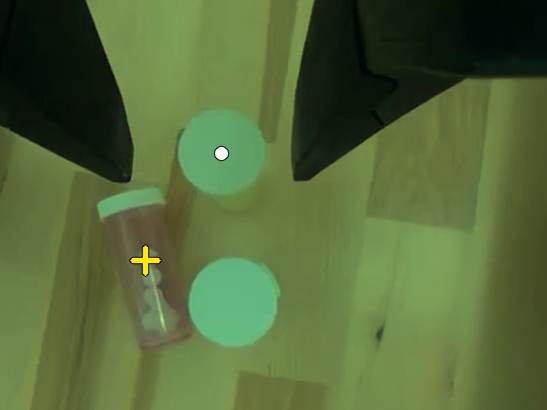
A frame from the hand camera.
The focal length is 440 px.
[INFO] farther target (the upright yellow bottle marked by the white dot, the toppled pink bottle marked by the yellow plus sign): the toppled pink bottle
